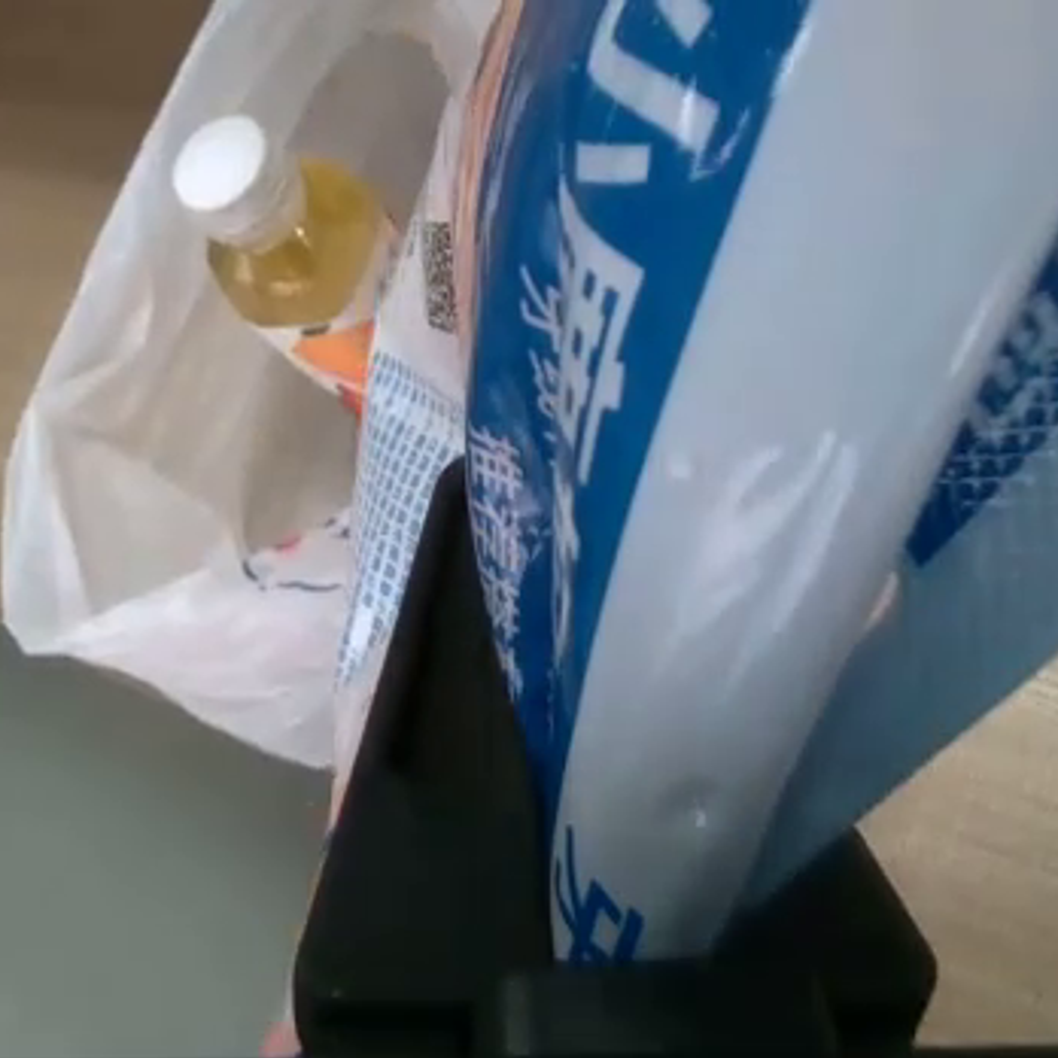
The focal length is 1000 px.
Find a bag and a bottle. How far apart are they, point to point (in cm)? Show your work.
Bag: pixel (180, 466), depth: about 44.2 cm
Bottle: pixel (293, 223), depth: about 32.9 cm
Offset across the image: about 10.0 cm
Depth offset = 44.2 - 32.9 = 11.3 cm
Distance = sqrt(offset across the image^2 + depth offset^2) = sqrt(10.0^2 + 11.3^2) = 15.1 cm
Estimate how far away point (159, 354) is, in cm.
43.2
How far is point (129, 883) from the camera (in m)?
1.273
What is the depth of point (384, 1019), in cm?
6.4
